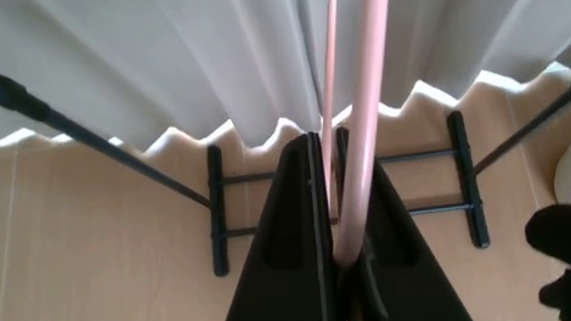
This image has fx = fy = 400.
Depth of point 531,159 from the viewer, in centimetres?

~112.6 cm

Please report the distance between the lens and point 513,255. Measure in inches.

~42.0 in

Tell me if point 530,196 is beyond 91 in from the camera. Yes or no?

No

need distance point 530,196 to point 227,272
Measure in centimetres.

~90.4 cm

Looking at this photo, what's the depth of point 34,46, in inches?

~29.4 in

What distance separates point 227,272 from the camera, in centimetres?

~118.5 cm

